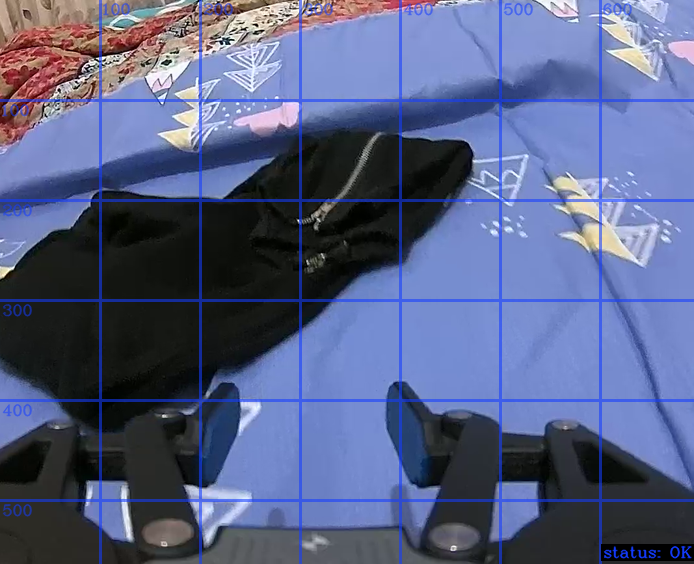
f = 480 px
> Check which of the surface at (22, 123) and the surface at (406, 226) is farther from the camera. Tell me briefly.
The more distant is the surface at (22, 123).
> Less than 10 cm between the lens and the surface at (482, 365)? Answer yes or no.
no
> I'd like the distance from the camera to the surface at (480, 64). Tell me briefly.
51.1 cm or so.
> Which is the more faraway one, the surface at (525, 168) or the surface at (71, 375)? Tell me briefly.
The farther one is the surface at (525, 168).
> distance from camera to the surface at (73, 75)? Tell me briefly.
75.2 cm or so.
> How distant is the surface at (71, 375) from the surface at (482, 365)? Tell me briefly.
roughly 23.8 cm
